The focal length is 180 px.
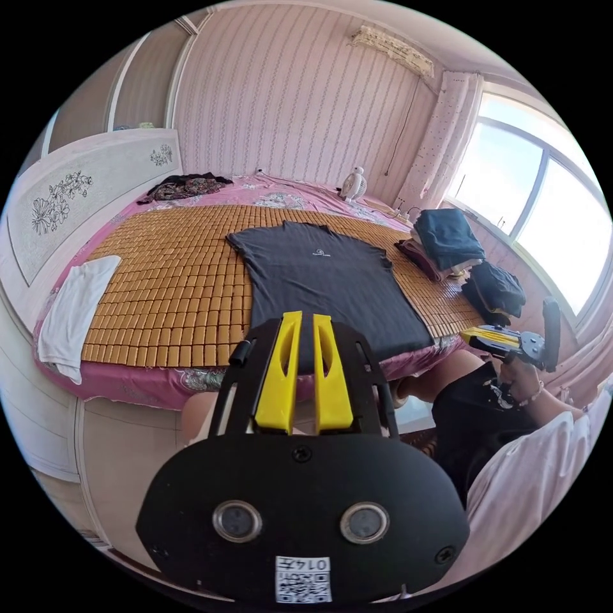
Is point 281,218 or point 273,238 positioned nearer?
point 273,238

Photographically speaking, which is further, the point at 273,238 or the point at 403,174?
the point at 403,174

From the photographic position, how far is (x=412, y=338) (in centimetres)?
46.2

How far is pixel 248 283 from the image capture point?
1.512ft

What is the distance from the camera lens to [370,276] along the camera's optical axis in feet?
2.028

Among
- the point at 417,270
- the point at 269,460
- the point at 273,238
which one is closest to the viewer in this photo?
the point at 269,460

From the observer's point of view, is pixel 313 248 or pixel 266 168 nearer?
pixel 313 248

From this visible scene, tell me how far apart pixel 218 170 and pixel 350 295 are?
217.8cm

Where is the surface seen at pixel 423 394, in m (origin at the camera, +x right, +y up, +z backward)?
(0.412, -0.303, -0.540)

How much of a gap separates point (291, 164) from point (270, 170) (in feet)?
0.829

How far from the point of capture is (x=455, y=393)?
0.325 meters

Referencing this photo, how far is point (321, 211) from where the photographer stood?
3.400 feet

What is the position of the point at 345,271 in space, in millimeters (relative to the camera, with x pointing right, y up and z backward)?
(122, 138, -602)

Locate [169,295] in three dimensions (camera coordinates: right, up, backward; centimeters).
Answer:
(-35.9, 4.1, -37.5)

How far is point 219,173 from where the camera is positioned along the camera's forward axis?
154.2 cm

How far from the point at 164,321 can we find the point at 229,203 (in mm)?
868

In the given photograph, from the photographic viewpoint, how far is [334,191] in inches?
63.27

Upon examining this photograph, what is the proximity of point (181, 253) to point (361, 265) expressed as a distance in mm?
650

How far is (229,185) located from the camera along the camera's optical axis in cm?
118.9

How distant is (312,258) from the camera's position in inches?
24.06

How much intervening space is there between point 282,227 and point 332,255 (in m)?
0.268

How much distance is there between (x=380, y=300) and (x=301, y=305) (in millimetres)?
259

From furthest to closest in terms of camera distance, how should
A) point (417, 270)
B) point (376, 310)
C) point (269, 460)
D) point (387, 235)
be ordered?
point (387, 235), point (417, 270), point (376, 310), point (269, 460)
